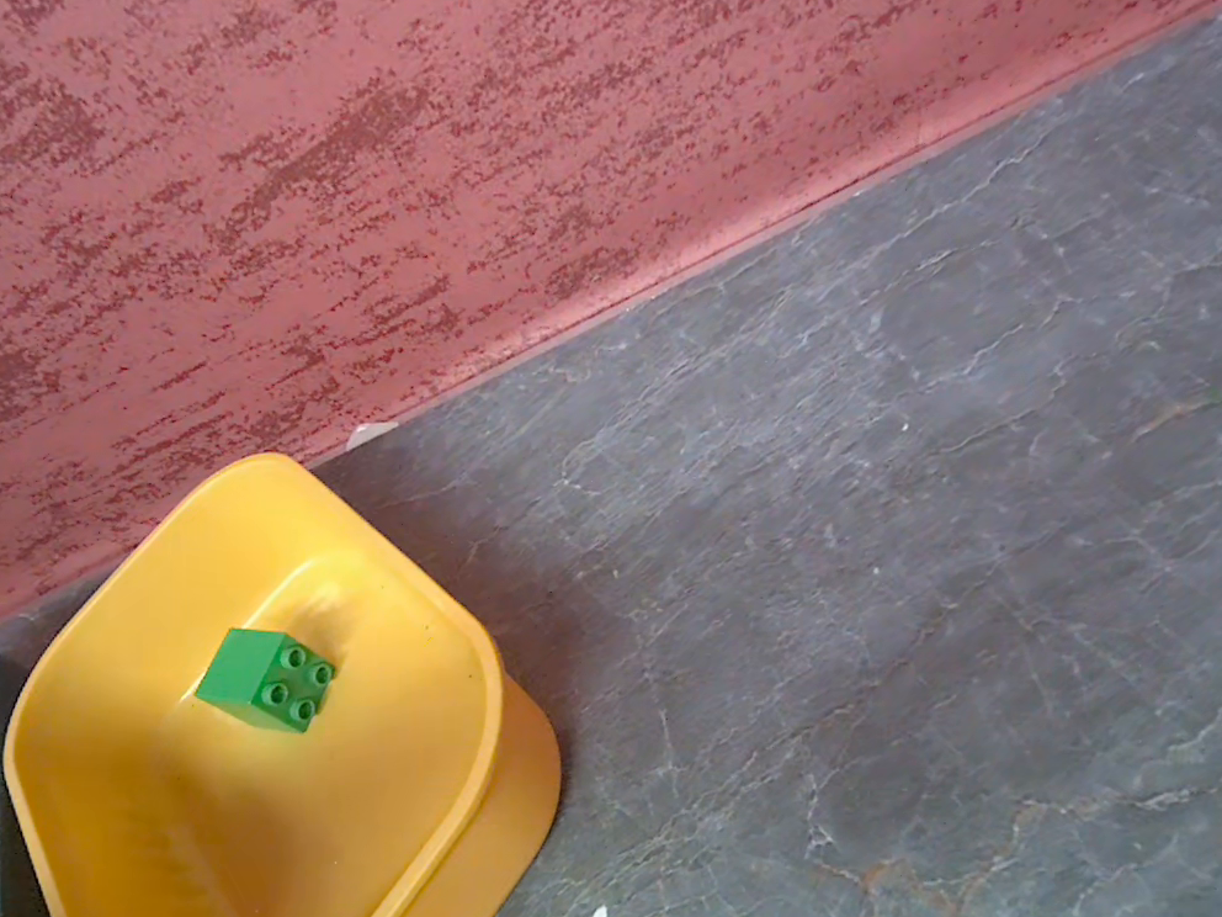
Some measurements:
### Is the green lego at [269, 678] under 9.3 centimetres wide? (Y/N)
Y.

### For reaching the green lego at [269, 678], does the yellow tub at [318, 858] go up or down in the picture?
Up.

